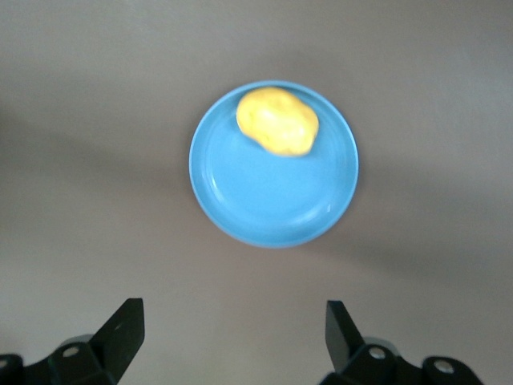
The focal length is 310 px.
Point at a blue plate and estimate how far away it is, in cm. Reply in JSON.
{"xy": [271, 200], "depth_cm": 39.2}
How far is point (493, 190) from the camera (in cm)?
36.7
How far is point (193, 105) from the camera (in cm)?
37.6
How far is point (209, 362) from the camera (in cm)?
49.6
